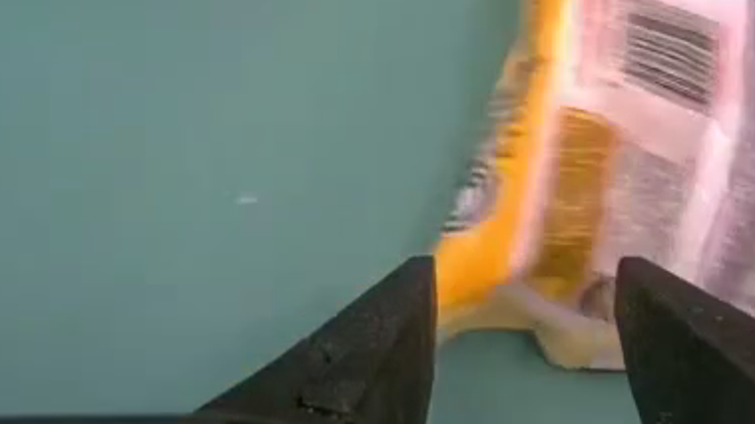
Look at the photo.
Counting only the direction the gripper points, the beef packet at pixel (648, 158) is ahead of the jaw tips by 3 cm.
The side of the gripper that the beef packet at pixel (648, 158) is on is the right.
